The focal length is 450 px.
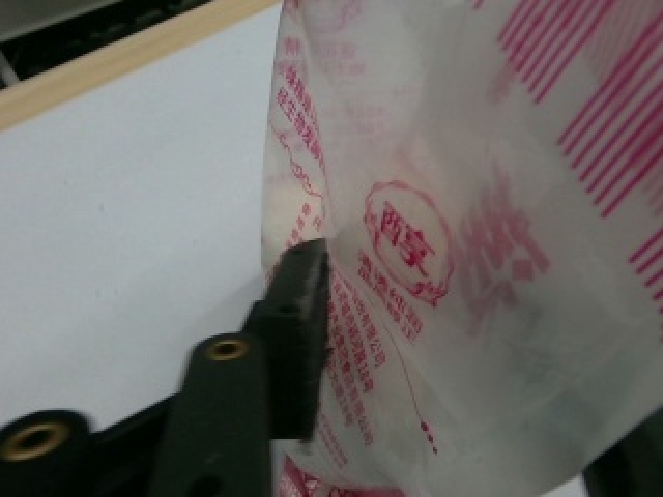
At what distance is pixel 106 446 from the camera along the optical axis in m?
0.06

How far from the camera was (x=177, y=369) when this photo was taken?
189mm

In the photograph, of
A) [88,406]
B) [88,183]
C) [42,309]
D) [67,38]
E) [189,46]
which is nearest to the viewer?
[88,406]

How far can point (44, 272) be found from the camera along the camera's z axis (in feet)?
0.74

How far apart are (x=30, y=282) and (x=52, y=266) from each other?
1.2 centimetres

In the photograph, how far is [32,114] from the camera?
0.33m

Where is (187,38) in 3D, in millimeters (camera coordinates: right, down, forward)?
(-129, -190, 415)

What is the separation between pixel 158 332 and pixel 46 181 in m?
0.13

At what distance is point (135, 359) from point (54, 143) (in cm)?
17.3

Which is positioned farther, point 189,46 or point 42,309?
point 189,46

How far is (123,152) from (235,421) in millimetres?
263

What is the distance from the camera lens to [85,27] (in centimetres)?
175.0

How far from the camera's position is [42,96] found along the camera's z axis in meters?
0.35

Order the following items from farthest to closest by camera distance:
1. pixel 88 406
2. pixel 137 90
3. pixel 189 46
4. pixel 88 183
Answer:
1. pixel 189 46
2. pixel 137 90
3. pixel 88 183
4. pixel 88 406

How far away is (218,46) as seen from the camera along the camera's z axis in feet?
1.20

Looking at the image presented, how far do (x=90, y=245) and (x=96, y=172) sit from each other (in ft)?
0.19

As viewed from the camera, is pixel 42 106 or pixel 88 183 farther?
pixel 42 106

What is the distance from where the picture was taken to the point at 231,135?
0.29 metres

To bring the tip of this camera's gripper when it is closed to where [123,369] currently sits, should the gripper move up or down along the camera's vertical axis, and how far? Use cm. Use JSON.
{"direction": "down", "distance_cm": 4.2}

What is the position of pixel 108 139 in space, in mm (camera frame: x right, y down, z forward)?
(-138, -68, 291)

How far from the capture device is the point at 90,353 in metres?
0.20

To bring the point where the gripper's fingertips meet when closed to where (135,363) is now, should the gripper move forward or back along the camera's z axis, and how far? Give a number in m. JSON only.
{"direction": "forward", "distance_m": 0.079}

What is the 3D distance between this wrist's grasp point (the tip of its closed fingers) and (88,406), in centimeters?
14.3

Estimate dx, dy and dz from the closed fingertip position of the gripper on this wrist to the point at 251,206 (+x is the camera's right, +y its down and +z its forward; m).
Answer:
(-0.061, -0.030, 0.134)

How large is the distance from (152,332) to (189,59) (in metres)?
0.24

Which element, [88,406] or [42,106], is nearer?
[88,406]

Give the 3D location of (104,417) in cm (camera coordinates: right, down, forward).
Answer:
(-8.7, 6.5, 17.9)
